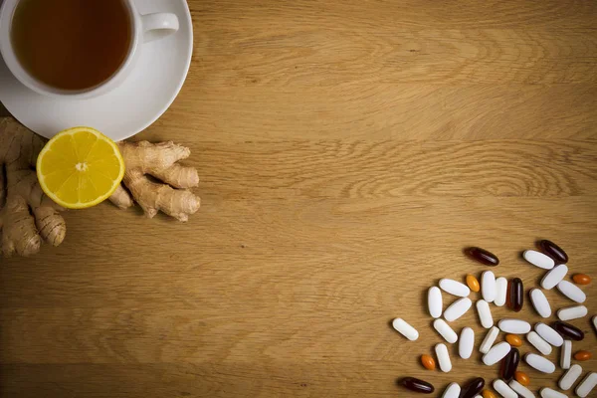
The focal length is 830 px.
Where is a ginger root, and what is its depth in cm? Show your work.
Pixel: (161, 171)
Endpoints: (118, 145), (197, 210)
Apparent span = √((197 − 118)² + (210 − 145)²) = 102 px
Real span ≈ 7.3 cm
Distance = focal length × real span ÷ apparent span = 830 × 7.3 ÷ 102 = 59.4 cm
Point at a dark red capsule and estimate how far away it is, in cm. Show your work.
Pixel: (483, 256)
Endpoints: (465, 249), (498, 263)
Apparent span = √((498 − 465)² + (263 − 249)²) = 36 px
Real span ≈ 2.7 cm
Distance = focal length × real span ÷ apparent span = 830 × 2.7 ÷ 36 = 62.2 cm
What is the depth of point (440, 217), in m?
0.624
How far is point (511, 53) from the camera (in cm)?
62.5
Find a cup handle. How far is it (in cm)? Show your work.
Pixel: (158, 26)
Endpoints: (143, 30), (177, 20)
Apparent span = √((177 − 143)² + (30 − 20)²) = 35 px
Real span ≈ 2.2 cm
Distance = focal length × real span ÷ apparent span = 830 × 2.2 ÷ 35 = 52.2 cm
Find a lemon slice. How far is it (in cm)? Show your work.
Pixel: (80, 167)
Endpoints: (38, 176), (122, 159)
Apparent span = √((122 − 38)² + (176 − 159)²) = 86 px
Real span ≈ 5.7 cm
Distance = focal length × real span ÷ apparent span = 830 × 5.7 ÷ 86 = 55.0 cm
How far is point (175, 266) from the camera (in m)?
0.619
